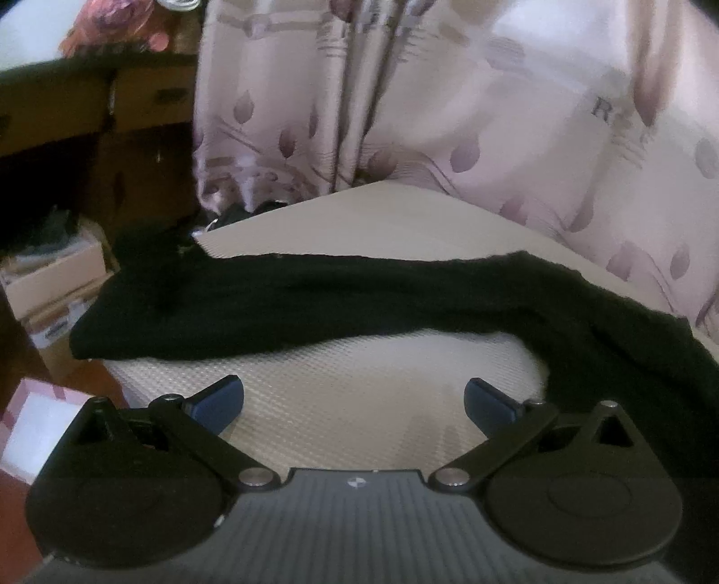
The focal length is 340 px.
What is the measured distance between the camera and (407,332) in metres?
0.229

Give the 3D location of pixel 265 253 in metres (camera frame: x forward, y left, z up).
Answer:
(0.276, 0.076, 0.038)

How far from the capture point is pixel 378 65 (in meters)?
0.498

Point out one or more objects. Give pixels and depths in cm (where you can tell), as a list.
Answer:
- black knitted garment (315, 305): 20.8 cm
- pink-and-white box (36, 431)

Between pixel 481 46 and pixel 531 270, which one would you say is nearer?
pixel 531 270

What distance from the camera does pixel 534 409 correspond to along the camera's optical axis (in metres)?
0.086

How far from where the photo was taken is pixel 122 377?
13.5 centimetres

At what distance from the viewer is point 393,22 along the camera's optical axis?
0.442m

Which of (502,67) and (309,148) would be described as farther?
(309,148)

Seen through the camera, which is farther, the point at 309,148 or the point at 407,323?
the point at 309,148

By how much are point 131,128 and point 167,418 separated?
0.744m

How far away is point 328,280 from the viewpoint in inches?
9.03

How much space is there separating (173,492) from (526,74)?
27.29 inches

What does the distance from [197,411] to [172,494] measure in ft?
0.153

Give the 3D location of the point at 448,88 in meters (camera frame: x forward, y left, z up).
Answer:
(0.505, -0.170, 0.380)

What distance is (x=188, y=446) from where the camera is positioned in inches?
2.61

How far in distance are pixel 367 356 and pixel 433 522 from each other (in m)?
0.151

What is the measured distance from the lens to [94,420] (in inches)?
2.70
